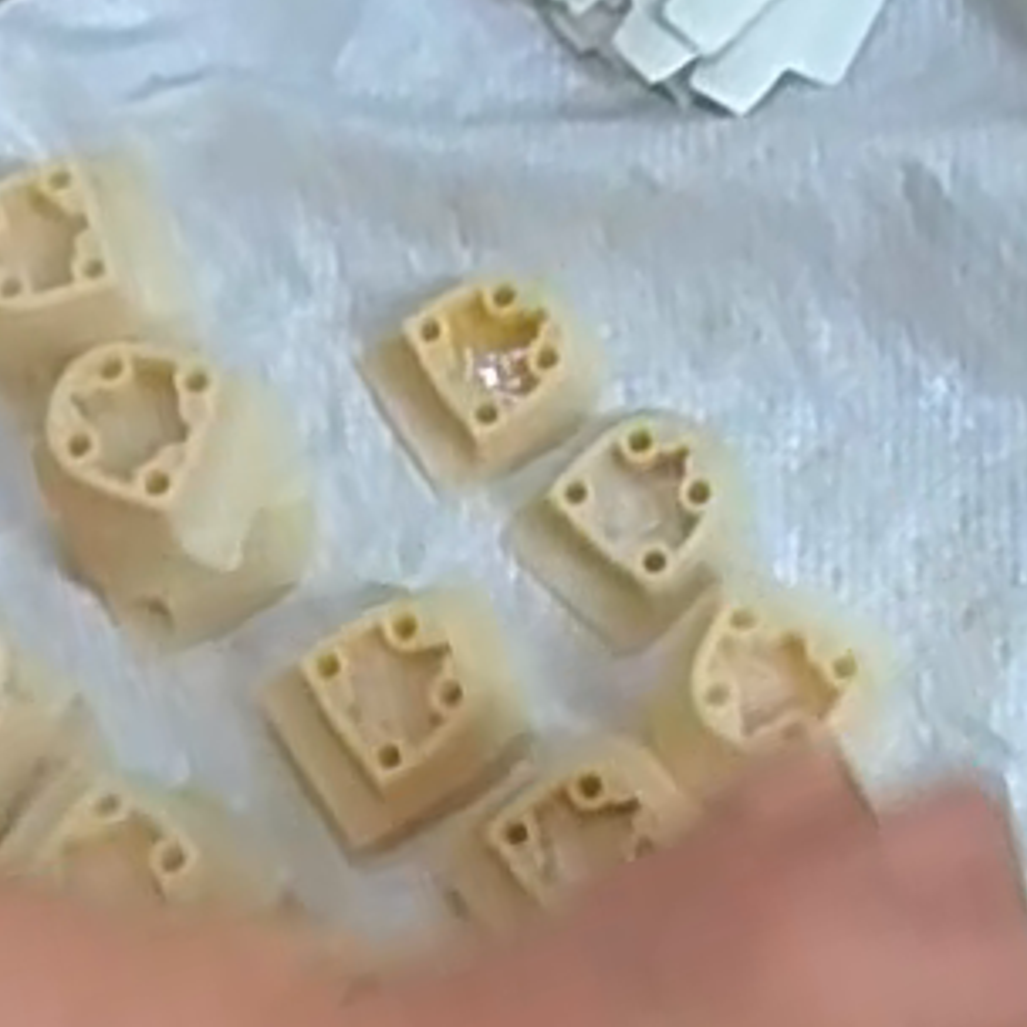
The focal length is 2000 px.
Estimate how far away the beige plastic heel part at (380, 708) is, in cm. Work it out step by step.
Opposite edges: (299, 779), (504, 653)
True span ≈ 4.7 cm
Span in pixels = √((504 − 299)² + (779 − 653)²) = 241 px
Distance = focal length × true span ÷ span in pixels = 2000 × 4.7 ÷ 241 = 39.0 cm
